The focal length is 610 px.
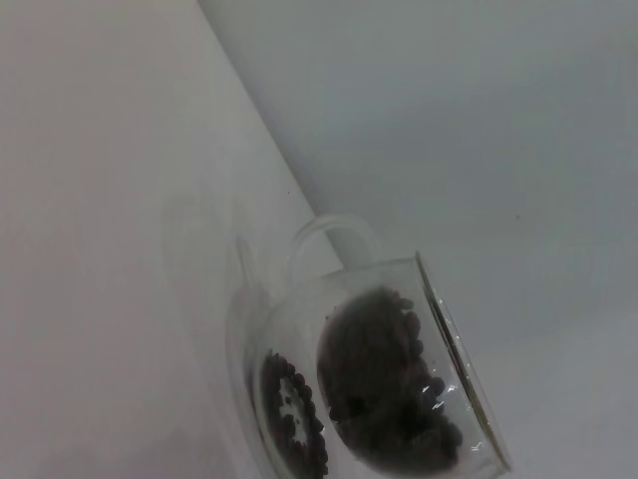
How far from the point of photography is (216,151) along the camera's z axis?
329mm

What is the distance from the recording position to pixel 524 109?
0.463m

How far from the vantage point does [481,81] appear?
45.3 cm

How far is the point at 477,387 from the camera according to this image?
623 mm

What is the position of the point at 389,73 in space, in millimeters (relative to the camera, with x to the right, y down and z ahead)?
(57, -125, 452)

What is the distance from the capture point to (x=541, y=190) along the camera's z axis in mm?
499

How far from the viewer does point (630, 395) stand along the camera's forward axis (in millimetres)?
619

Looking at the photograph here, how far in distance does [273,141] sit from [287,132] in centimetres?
1.4

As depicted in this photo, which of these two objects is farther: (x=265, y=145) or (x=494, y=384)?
(x=494, y=384)

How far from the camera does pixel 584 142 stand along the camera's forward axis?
475 mm

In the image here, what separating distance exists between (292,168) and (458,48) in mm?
155

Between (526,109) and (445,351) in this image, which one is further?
(445,351)

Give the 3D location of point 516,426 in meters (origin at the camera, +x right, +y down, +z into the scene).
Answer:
(0.216, 0.195, 0.648)

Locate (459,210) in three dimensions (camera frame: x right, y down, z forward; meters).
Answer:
(0.123, -0.027, 0.512)

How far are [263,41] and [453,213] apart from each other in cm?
20.8

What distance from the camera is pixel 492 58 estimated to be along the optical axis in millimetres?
444

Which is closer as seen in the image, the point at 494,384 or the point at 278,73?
the point at 278,73

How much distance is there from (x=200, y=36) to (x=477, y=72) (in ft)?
0.658

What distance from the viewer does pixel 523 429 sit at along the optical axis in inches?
25.56

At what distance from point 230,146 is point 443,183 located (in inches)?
8.17

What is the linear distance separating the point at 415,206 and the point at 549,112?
0.408 feet
